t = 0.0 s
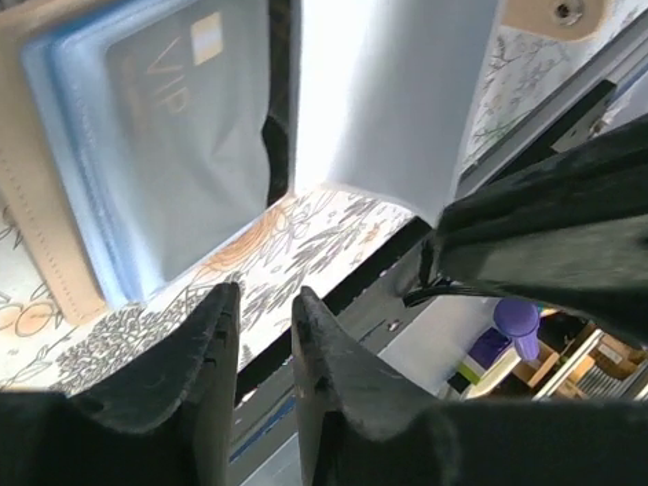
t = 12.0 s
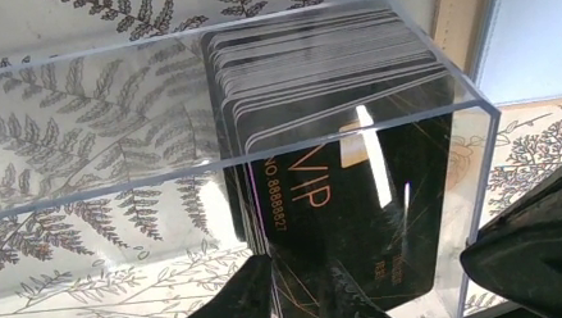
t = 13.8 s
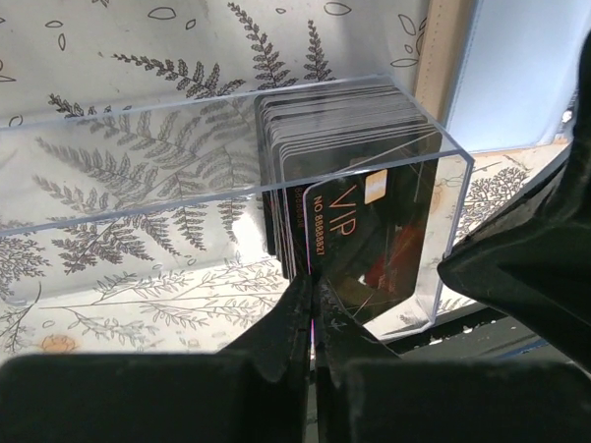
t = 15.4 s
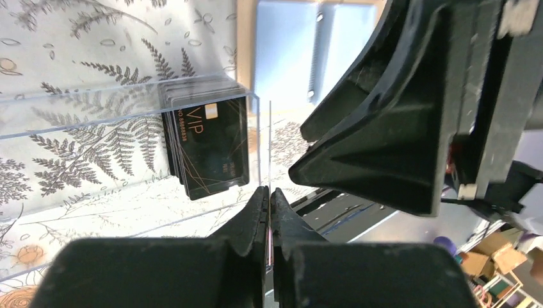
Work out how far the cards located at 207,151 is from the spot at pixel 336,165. about 11 cm
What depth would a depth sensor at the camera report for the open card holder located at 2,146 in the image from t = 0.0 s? about 12 cm
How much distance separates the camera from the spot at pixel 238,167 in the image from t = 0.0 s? about 17 cm
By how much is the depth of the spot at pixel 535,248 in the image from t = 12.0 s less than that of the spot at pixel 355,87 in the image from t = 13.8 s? 5 cm
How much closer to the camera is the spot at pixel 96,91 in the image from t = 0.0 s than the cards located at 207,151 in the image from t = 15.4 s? 9 cm
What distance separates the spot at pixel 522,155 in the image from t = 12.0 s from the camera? about 22 cm
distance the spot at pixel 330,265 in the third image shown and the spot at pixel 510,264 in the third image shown about 6 cm
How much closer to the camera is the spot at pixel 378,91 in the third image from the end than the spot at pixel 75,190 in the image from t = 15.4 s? 9 cm
